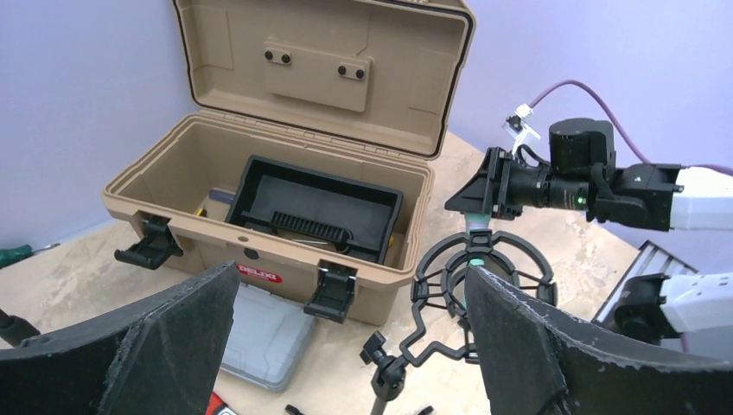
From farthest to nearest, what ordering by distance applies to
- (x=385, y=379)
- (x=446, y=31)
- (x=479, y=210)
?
(x=479, y=210) → (x=446, y=31) → (x=385, y=379)

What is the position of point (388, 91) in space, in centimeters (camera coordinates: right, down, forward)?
(2.6, -19.0, 59.0)

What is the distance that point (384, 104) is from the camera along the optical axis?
0.606m

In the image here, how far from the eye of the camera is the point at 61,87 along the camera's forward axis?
21.12 inches

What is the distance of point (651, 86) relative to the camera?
64.7 cm

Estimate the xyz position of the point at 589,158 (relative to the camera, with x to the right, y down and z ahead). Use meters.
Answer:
(0.269, -0.064, 0.456)

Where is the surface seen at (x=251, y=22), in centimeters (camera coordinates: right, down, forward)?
(-18.6, -29.1, 56.9)

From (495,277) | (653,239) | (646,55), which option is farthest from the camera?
(653,239)

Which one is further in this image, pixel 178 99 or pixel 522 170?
pixel 178 99

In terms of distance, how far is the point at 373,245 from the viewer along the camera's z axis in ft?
2.083

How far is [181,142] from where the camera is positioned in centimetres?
63.7

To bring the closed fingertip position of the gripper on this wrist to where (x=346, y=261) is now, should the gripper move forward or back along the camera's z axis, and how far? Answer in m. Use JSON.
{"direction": "forward", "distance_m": 0.319}

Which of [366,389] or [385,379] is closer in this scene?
[385,379]

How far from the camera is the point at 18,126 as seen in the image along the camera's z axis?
53.0cm

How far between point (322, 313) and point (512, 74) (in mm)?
688

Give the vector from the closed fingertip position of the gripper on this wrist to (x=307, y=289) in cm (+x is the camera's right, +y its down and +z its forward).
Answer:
(-9.1, 9.5, 41.5)

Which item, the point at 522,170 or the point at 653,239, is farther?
the point at 653,239

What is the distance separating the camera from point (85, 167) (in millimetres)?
625

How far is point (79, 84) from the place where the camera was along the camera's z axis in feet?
1.796

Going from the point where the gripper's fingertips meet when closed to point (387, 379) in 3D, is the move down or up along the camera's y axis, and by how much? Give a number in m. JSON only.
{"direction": "down", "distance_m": 0.087}

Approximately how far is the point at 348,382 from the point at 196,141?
0.490 m

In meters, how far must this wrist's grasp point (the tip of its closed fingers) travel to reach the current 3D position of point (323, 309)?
0.310

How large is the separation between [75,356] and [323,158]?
585 millimetres

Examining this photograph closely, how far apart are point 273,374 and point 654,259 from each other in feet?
2.508

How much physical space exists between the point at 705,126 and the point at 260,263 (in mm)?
759

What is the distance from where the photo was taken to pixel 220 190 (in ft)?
2.452

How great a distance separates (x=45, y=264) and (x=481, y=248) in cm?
71.7
